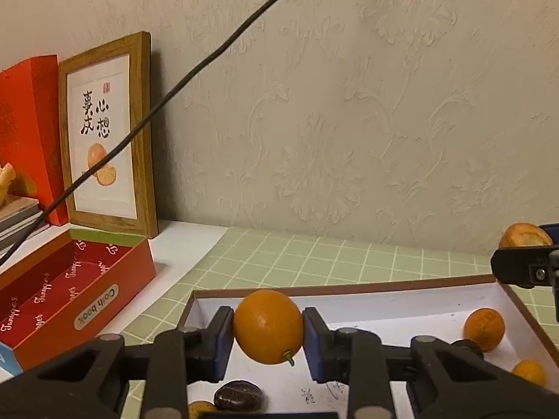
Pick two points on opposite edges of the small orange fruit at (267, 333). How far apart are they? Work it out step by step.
Actual span ~ 3.1 cm
Edges: (265, 363), (271, 289)
Span in pixels = sqrt((271 - 265)**2 + (363 - 289)**2) = 74 px
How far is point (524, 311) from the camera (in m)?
0.275
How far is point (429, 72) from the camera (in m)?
0.401
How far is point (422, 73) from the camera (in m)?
0.405
